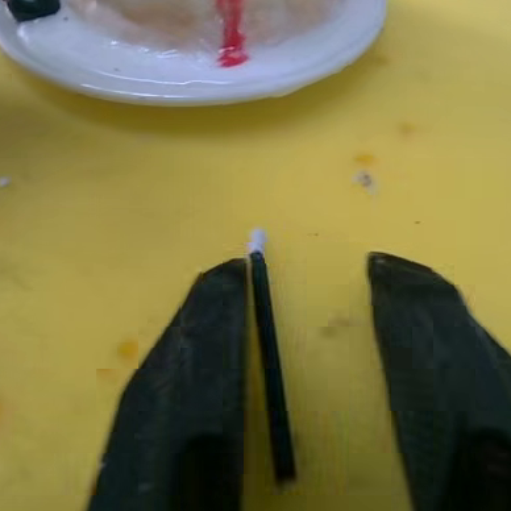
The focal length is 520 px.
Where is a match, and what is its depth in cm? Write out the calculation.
Position in the image: (270, 353)
Edges: (253, 232), (286, 483)
Span in the image = √((286 - 253)² + (483 - 232)²) = 253 px
Physical span ≈ 4.9 cm
Distance = focal length × physical span / span in the image = 520 × 4.9 / 253 = 10.1 cm
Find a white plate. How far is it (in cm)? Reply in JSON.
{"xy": [188, 62], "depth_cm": 12.7}
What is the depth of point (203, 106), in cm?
12.5
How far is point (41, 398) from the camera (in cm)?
8.5
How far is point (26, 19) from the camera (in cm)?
14.0
